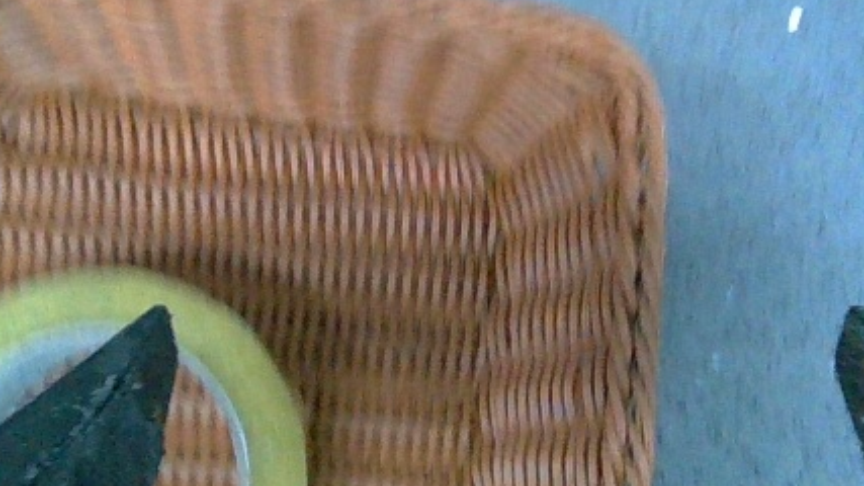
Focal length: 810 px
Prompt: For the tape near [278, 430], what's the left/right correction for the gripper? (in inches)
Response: left: 1.8in

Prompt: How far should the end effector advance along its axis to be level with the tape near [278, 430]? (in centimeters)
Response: 7.0cm

